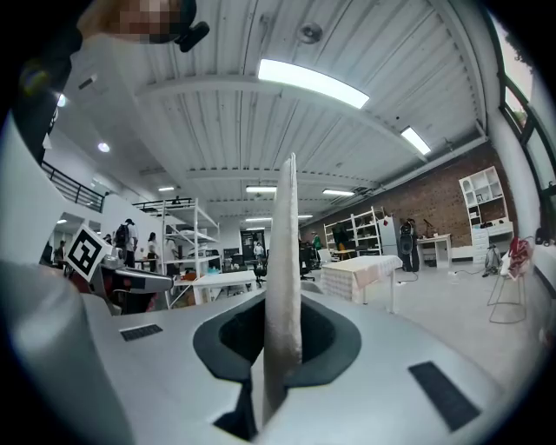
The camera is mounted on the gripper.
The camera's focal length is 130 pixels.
(1) Camera-to-point (198, 215) range?
Solution: 2.34 m
(2) Camera-to-point (171, 162) range?
Solution: 1.91 m
(3) Camera-to-point (349, 209) range?
Solution: 5.43 m
(4) Camera-to-point (260, 222) range?
Solution: 6.05 m
(5) Camera-to-point (378, 145) range?
Solution: 2.24 m
